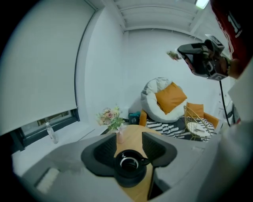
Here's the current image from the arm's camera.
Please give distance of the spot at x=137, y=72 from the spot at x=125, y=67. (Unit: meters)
About 0.352m, straight-line.

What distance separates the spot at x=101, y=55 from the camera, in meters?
0.721m.

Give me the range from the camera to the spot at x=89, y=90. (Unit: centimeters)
66.2cm.

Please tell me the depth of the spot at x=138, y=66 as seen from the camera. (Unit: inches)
52.1in from the camera.

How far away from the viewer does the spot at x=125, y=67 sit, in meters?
It's about 1.414m away.

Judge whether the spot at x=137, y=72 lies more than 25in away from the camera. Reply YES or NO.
YES

